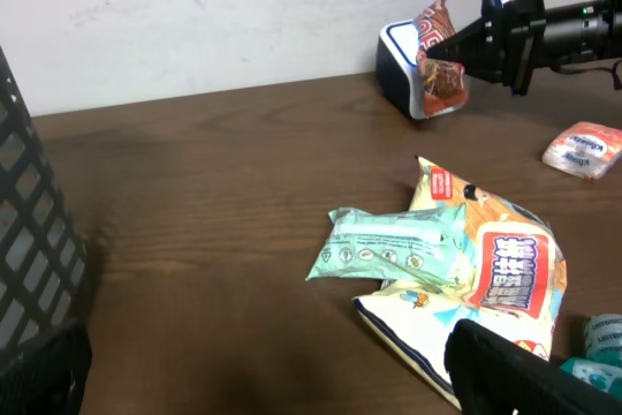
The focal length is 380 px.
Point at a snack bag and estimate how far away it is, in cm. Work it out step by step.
Position in the image: (583, 151)
Edges: (579, 176), (593, 123)
Size in pixels = √((593 - 579)² + (176 - 123)²) = 55 px
Actual size ≈ 5.8 cm
Distance = focal length × actual size / size in pixels = 380 × 5.8 / 55 = 40.1 cm
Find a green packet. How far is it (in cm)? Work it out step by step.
Position in the image: (404, 246)
Edges: (321, 251), (466, 247)
Size in pixels = √((466 - 321)² + (251 - 247)²) = 145 px
Actual size ≈ 10.9 cm
Distance = focal length × actual size / size in pixels = 380 × 10.9 / 145 = 28.6 cm
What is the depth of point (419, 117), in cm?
47.8
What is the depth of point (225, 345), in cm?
29.2
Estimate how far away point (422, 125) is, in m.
0.48
